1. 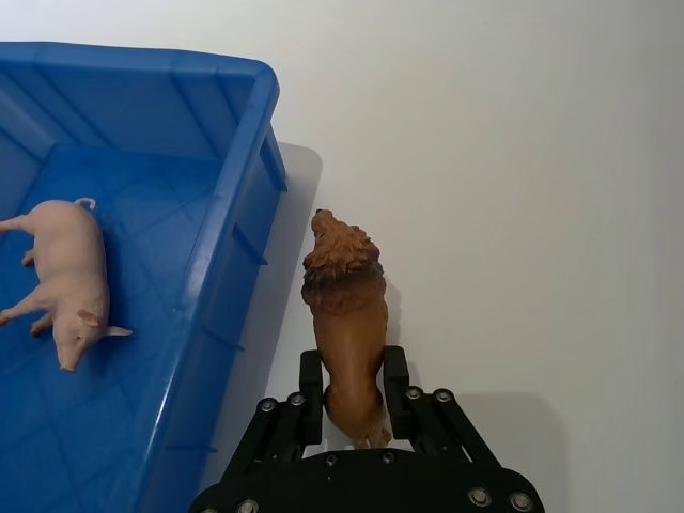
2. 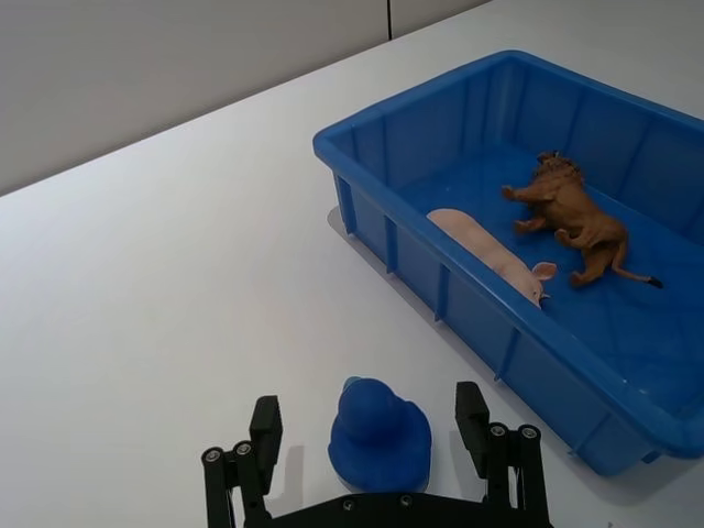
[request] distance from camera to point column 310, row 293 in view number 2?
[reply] 10.8 inches or so.
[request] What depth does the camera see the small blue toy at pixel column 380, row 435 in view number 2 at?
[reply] That's 6.6 inches.
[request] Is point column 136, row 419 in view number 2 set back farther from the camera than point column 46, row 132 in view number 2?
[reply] no
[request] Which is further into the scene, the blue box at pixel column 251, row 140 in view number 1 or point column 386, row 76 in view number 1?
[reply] Point column 386, row 76 in view number 1 is deeper.
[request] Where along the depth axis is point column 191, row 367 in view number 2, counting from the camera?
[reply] Roughly 9.7 inches.
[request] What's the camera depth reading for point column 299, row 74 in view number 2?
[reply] About 19.2 inches.
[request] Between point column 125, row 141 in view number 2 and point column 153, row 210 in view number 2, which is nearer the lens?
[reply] Point column 153, row 210 in view number 2, I think.
